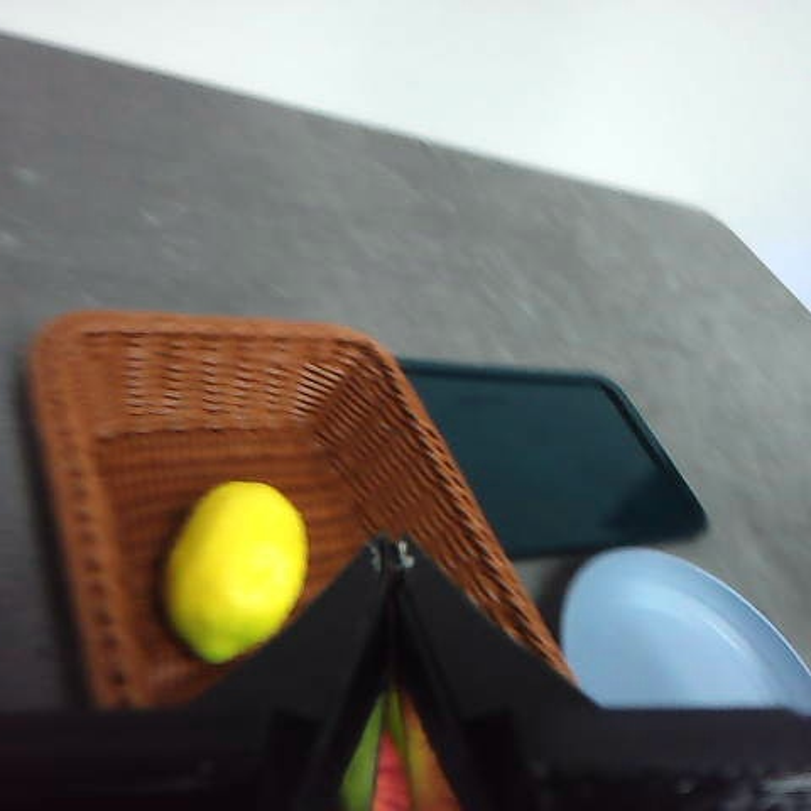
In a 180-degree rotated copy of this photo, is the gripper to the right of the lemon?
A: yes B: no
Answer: B: no
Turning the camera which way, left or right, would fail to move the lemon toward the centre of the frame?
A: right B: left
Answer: A: right
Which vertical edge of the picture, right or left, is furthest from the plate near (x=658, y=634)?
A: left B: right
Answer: A: left
